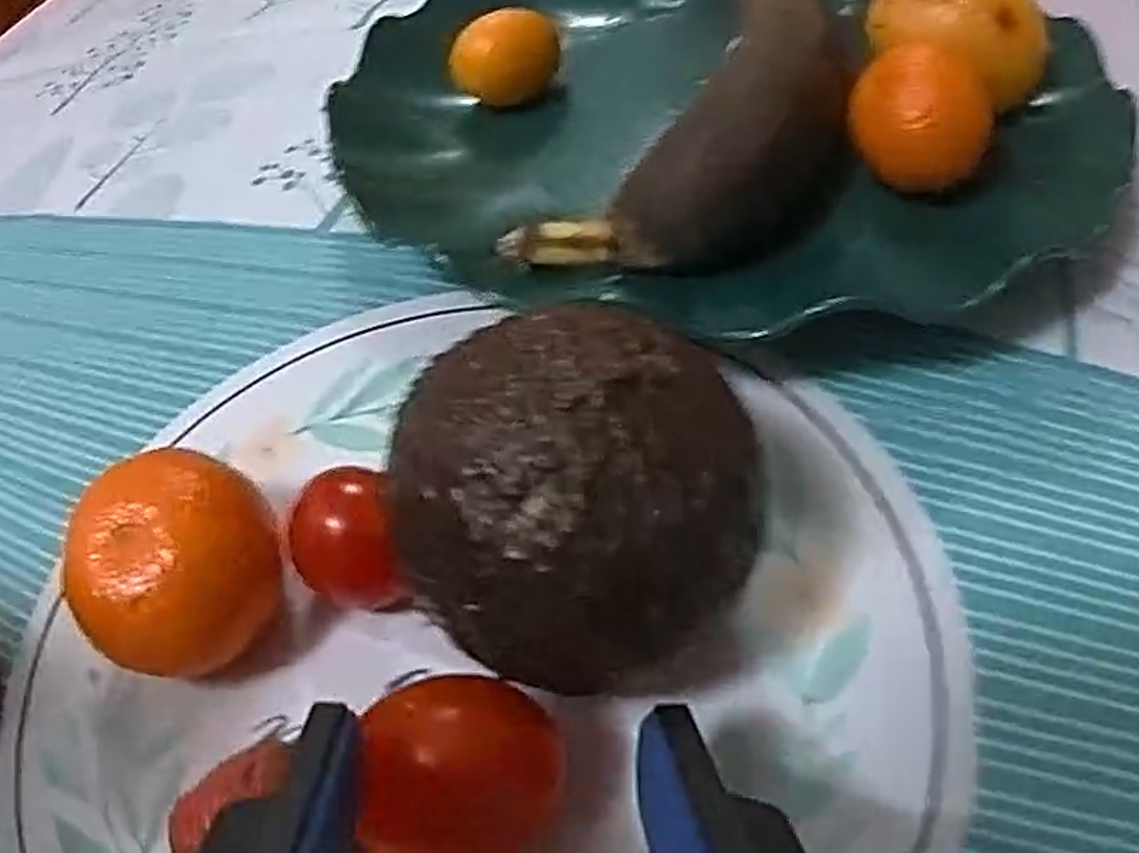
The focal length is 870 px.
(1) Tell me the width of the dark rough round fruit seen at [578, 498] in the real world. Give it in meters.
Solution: 0.059 m
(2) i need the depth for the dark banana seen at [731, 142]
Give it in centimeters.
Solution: 18.3 cm
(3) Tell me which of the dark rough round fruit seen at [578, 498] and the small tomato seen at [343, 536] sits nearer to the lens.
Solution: the dark rough round fruit
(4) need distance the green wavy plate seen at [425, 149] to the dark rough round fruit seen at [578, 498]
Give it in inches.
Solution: 6.4 in
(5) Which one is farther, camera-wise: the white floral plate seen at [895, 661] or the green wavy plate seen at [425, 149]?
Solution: the green wavy plate
